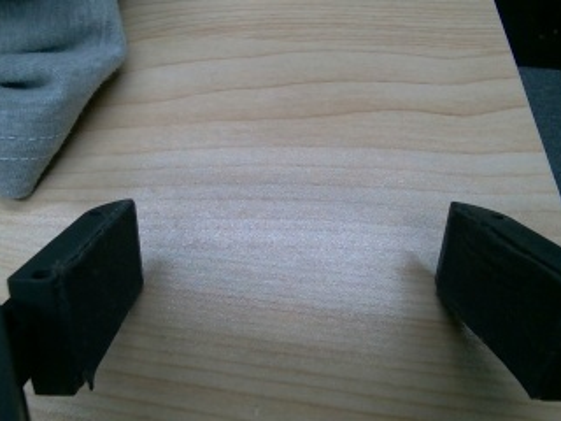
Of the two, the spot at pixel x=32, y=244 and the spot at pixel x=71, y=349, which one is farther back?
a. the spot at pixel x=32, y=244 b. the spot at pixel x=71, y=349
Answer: a
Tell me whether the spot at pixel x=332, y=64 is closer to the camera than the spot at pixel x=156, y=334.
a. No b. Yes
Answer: a
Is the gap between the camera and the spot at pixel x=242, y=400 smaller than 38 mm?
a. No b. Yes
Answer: a
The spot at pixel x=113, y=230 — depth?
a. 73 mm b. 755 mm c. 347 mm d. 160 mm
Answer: a
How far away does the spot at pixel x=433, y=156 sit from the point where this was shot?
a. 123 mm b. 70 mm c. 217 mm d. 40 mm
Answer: a
